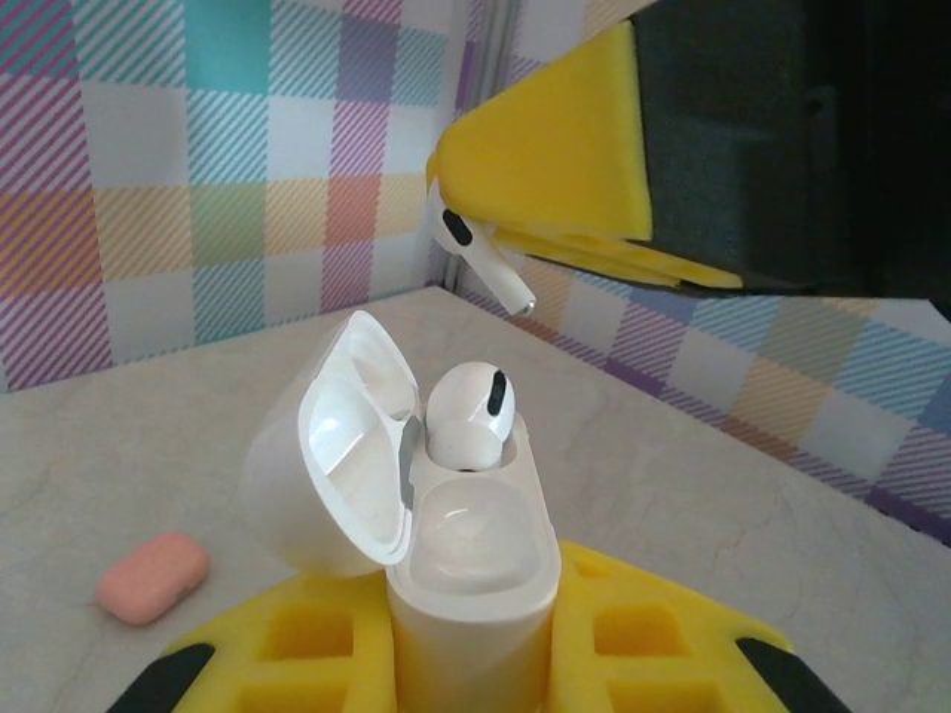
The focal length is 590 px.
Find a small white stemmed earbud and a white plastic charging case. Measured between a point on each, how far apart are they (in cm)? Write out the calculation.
Small white stemmed earbud: at (470, 409), depth ≈ 9.4 cm
White plastic charging case: at (324, 483), depth ≈ 5.9 cm
Gap across the image ≈ 1.6 cm
Depth gap = 9.4 - 5.9 = 3.5 cm
Distance = sqrt(gap across the image^2 + depth gap^2) = sqrt(1.6^2 + 3.5^2) = 3.8 cm
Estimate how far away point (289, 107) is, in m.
0.624
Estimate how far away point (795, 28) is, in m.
0.094
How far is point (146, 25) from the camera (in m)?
0.489
